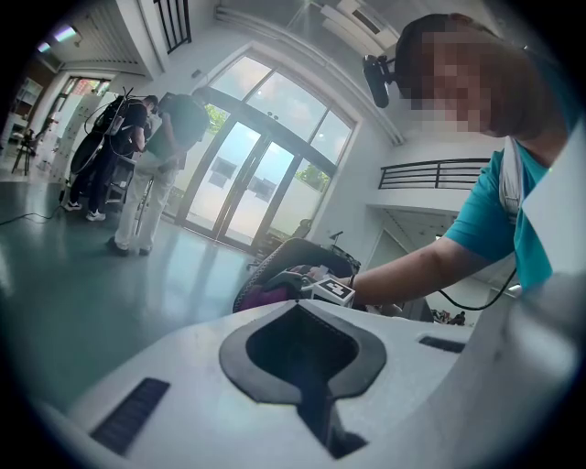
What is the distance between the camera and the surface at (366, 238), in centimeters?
around 385.2cm
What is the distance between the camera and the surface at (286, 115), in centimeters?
around 259.6cm
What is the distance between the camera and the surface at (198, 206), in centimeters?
around 232.3cm
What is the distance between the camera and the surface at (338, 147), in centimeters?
around 326.2cm
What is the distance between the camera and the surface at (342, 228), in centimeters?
around 340.3cm
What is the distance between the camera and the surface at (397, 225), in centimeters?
around 433.2cm
